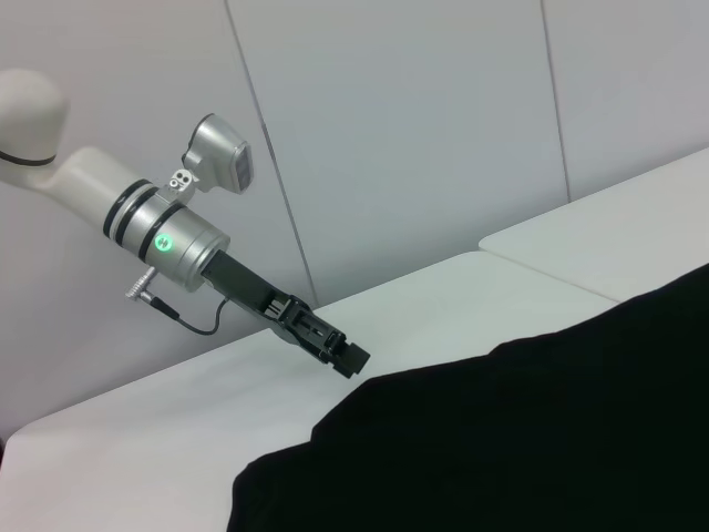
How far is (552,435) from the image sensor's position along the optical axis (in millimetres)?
476

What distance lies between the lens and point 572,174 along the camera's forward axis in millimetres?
948

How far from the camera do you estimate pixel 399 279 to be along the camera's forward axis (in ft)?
2.777

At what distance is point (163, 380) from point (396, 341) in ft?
0.923

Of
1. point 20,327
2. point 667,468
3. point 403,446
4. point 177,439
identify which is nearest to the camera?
point 667,468

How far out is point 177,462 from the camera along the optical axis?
1.974ft

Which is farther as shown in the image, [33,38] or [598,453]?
[33,38]

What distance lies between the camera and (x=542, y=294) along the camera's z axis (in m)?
0.697

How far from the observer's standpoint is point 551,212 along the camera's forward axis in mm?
922

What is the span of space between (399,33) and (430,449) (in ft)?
1.744

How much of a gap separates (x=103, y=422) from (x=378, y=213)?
0.417m

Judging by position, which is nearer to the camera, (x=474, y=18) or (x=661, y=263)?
(x=661, y=263)

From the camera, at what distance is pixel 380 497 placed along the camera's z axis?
1.508 feet

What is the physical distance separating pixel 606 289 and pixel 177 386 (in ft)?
1.528

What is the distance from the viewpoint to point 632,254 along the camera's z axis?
0.726m

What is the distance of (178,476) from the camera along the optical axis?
58.1cm

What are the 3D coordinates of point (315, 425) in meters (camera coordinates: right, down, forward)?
(-0.039, 0.136, 0.580)

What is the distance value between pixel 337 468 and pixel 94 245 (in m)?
0.446

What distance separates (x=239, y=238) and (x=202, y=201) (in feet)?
0.218

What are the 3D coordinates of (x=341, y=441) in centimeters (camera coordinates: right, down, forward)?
(-1.5, 13.7, 53.0)

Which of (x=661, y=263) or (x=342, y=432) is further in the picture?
(x=661, y=263)

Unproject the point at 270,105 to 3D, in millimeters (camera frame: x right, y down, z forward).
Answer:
(-109, -195, 812)

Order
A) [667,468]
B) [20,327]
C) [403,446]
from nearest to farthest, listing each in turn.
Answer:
[667,468], [403,446], [20,327]
